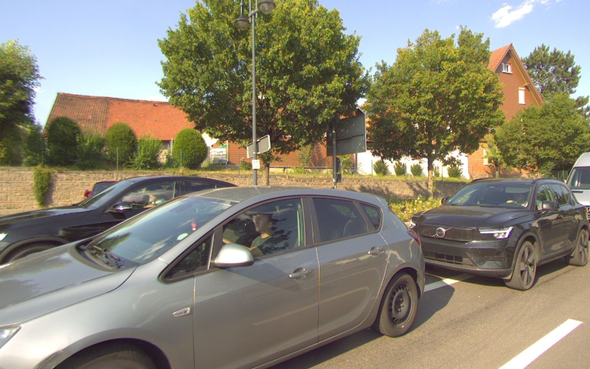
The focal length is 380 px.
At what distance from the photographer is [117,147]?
21064mm

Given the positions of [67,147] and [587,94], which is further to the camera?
[587,94]

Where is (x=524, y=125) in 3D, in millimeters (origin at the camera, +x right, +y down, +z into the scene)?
(14865, -3639, 23890)

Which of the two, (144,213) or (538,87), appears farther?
(538,87)

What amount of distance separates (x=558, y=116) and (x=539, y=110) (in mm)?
2344

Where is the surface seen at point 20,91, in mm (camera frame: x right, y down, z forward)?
(-13438, -4389, 18764)

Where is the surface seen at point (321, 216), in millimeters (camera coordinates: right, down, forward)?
(231, 263, 3232)

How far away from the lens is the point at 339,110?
13174mm

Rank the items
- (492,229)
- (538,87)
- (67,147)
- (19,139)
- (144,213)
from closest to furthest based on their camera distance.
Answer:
(144,213) < (492,229) < (67,147) < (19,139) < (538,87)

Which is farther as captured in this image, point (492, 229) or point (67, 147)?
point (67, 147)

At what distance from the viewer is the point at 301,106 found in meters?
11.9

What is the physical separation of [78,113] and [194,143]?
21947 millimetres

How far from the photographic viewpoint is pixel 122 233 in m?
3.32

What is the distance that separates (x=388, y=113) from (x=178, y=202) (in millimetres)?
15324

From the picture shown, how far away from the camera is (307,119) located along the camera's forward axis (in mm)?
12242

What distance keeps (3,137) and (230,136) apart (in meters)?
14.0

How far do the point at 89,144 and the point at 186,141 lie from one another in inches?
200

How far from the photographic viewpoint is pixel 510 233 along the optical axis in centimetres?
522

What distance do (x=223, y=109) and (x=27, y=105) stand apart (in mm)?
13360

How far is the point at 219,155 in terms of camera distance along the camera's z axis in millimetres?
25863

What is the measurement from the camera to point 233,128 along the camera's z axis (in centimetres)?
1350

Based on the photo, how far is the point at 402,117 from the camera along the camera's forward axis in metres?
18.0

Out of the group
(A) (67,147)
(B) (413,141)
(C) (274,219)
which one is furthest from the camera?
(A) (67,147)
